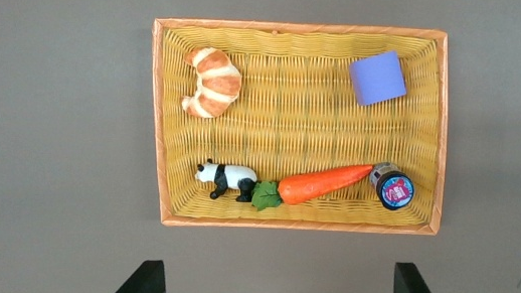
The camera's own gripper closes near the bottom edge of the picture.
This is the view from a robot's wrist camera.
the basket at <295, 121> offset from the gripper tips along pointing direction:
43 cm
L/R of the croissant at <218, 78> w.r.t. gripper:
Left
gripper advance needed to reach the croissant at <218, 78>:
38 cm
